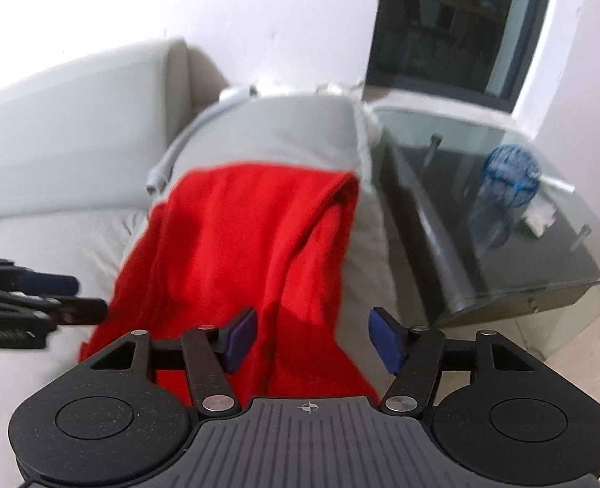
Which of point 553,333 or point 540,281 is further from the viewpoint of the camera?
point 553,333

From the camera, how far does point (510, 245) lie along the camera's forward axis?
350 mm

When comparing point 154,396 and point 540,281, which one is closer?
point 154,396

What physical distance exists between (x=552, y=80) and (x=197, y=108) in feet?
2.574

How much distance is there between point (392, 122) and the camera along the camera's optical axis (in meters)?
0.551

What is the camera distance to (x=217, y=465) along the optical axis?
0.133 feet

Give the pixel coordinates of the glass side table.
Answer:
[515,214]

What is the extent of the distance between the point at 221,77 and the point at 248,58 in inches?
2.39

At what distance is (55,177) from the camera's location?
0.419m

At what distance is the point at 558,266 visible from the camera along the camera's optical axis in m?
0.330

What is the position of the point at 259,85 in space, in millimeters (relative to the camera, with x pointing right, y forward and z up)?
(-72, 483, 271)

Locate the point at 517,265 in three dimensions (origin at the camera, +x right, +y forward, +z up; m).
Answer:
(0.279, 0.330, -0.028)

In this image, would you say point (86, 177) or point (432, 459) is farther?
point (86, 177)

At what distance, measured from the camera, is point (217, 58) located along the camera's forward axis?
0.467 meters

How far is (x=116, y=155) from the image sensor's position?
1.349 ft

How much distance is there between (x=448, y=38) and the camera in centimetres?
49.3

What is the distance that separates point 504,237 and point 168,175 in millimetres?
470

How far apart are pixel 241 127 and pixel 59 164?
34.4 centimetres
